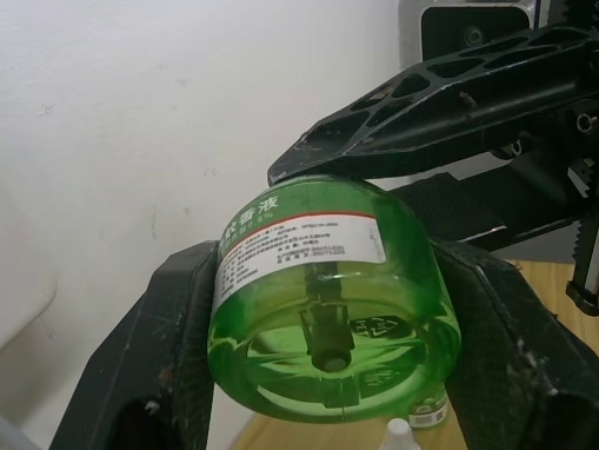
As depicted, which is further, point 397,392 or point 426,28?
point 426,28

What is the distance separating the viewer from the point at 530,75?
0.10m

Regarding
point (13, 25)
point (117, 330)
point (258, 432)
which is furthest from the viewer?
point (258, 432)

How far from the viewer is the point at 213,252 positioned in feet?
0.28

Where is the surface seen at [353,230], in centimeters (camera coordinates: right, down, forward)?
(0.8, 0.1, 7.4)

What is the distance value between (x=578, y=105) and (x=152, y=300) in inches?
4.11

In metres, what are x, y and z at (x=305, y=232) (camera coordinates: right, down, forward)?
(0.001, 0.001, 0.073)

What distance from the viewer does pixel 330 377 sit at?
7.7 cm

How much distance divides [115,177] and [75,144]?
3.6cm

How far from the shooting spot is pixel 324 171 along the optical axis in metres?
0.09

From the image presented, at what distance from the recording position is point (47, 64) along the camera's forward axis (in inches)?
10.05

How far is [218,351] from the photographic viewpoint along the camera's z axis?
71 millimetres

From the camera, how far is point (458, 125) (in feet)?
0.32

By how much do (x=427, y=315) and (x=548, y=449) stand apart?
0.074 feet

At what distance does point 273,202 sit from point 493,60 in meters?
0.06

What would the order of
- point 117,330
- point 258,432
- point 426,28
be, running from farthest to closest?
point 258,432
point 426,28
point 117,330

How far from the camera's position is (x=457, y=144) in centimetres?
9.6

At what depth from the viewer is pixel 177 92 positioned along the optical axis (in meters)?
0.35

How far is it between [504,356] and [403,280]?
0.056ft

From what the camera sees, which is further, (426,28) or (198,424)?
(426,28)

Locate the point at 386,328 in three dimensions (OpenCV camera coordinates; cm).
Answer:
(1.3, 1.5, 7.1)

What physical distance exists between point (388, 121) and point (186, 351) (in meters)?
0.06

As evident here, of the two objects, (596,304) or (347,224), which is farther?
(596,304)
